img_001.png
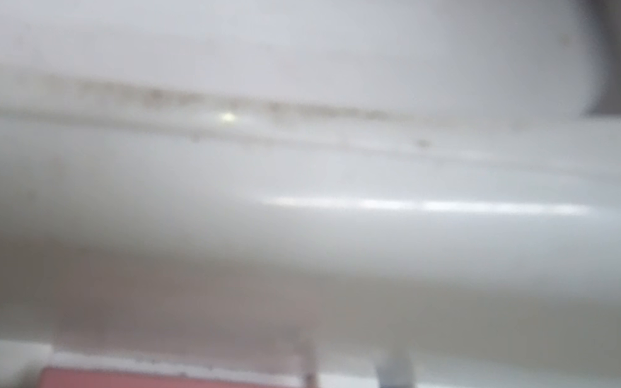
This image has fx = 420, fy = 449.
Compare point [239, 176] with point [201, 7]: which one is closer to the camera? point [239, 176]
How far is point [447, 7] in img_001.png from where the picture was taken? 9.2 cm
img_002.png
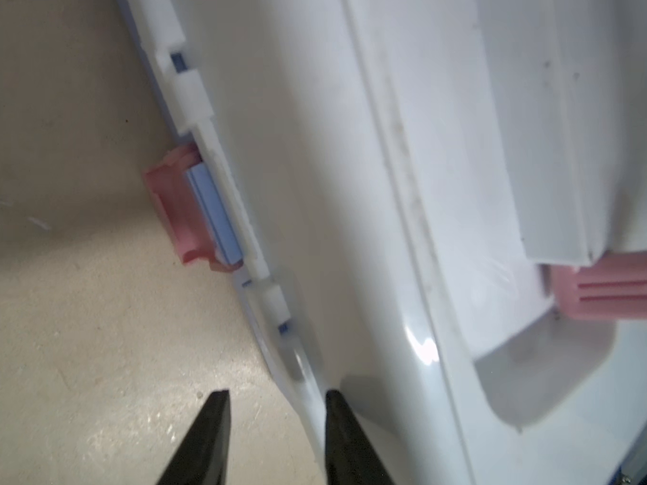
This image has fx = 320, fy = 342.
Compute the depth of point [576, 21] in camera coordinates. 7.5 cm
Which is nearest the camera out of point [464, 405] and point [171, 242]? point [464, 405]
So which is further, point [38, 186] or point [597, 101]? point [38, 186]
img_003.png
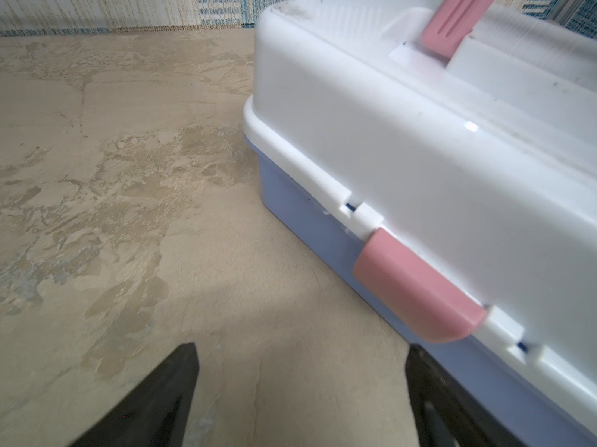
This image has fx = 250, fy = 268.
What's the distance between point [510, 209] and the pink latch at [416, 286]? 4.2 cm
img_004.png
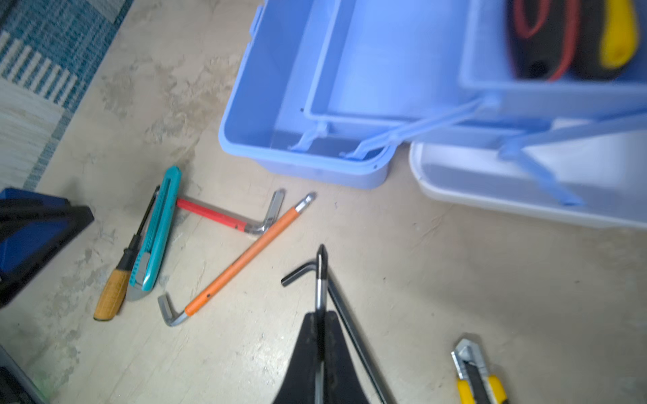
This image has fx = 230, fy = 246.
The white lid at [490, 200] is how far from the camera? 14.3 cm
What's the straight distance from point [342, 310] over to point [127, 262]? 27.1 cm
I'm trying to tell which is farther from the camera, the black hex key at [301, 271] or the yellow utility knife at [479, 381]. the black hex key
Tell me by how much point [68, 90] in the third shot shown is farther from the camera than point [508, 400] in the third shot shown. 15.8 cm
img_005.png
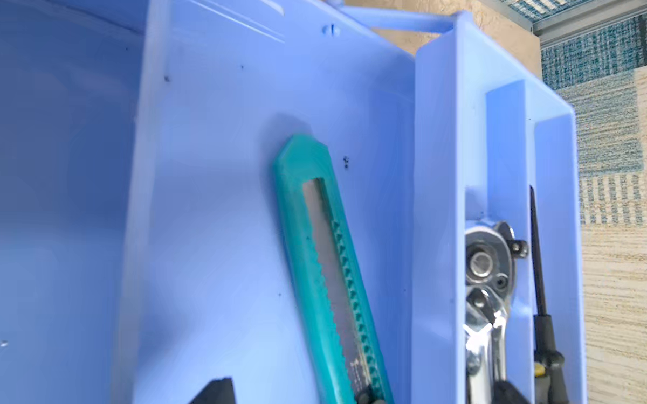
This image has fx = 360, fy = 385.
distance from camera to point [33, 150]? 15.6 cm
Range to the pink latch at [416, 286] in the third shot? 10.2 cm
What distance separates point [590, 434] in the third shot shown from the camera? 8.9 cm
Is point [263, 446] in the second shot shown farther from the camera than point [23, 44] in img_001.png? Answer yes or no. yes
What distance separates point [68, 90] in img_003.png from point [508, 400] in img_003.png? 44.2 cm
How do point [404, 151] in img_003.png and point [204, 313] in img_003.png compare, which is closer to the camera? point [404, 151] in img_003.png
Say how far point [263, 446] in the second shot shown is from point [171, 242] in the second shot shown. 13.0 cm
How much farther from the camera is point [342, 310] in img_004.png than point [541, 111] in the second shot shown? 12.6 cm
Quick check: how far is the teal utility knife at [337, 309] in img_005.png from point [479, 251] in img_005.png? 5.8 cm
